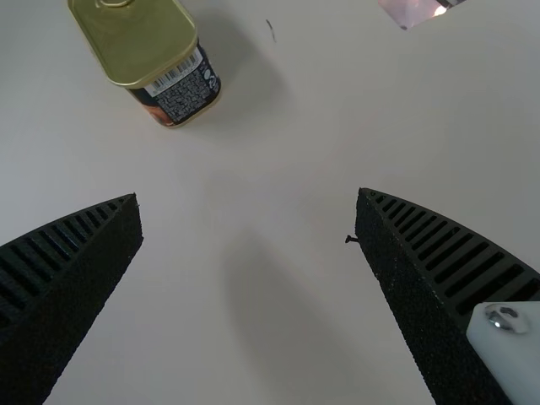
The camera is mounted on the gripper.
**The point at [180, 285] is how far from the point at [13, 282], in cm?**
12

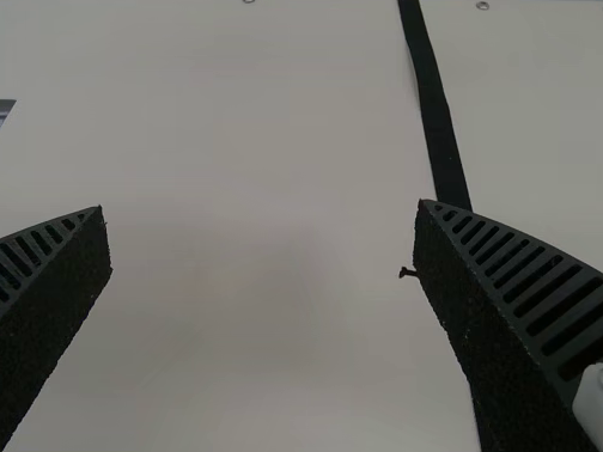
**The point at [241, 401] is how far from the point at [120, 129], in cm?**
25

